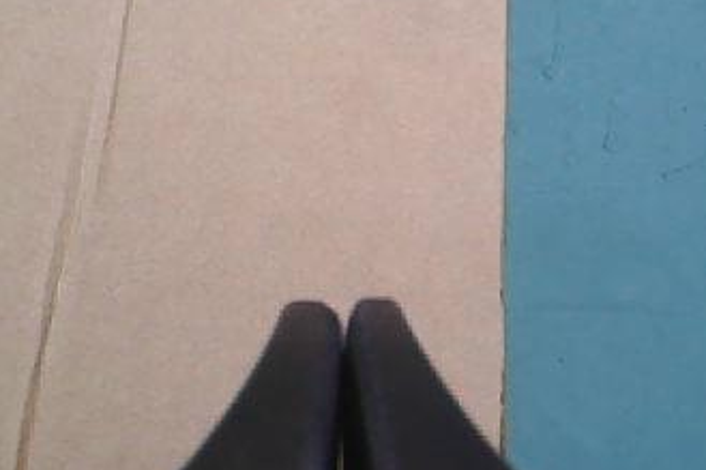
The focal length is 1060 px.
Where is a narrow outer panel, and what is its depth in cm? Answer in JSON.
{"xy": [286, 18], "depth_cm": 27.0}
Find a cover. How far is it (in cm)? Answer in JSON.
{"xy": [310, 63], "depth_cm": 26.5}
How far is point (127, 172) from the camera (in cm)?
24.9
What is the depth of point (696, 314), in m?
0.249
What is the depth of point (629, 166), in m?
0.262
